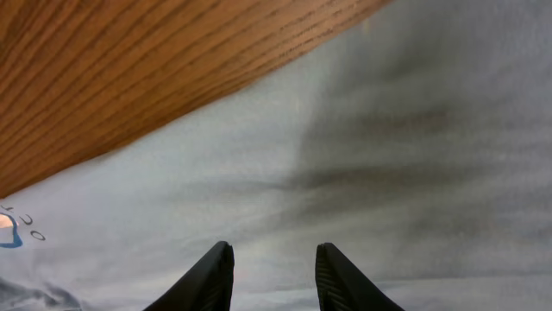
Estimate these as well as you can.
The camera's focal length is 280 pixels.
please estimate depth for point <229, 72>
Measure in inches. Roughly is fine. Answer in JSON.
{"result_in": 6}
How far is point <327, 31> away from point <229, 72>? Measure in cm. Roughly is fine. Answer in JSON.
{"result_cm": 6}
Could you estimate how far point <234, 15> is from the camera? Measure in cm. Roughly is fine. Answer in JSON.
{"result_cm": 14}
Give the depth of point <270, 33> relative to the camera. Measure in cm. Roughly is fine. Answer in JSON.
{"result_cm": 14}
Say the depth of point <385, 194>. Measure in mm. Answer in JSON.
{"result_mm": 155}
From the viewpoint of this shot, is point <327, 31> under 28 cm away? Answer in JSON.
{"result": true}
